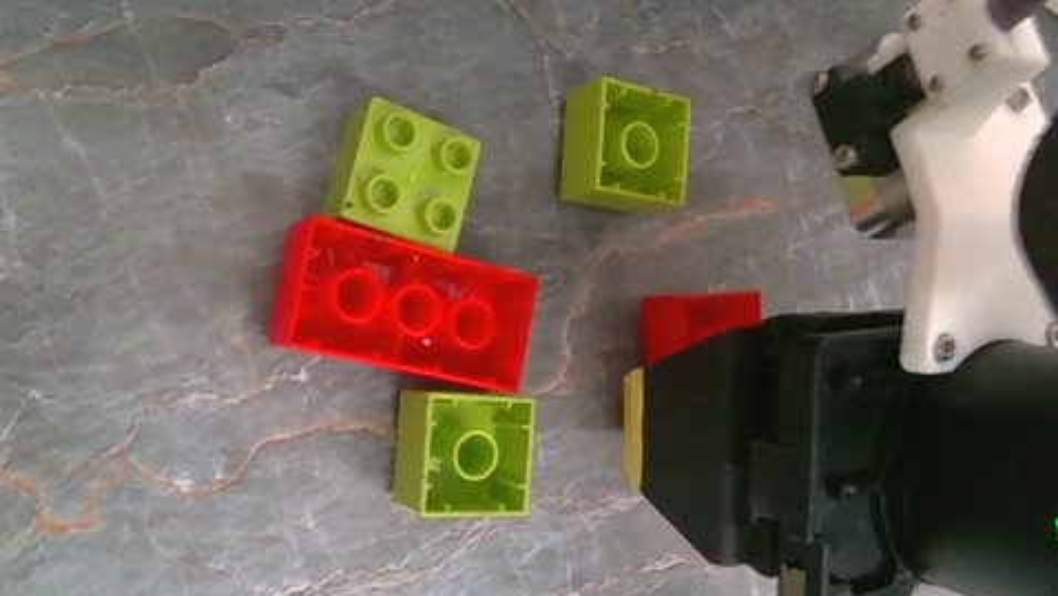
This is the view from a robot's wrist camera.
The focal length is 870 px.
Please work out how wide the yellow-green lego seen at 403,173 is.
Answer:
34 millimetres
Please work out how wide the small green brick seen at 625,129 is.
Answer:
36 millimetres
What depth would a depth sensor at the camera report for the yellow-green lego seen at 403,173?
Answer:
218 millimetres
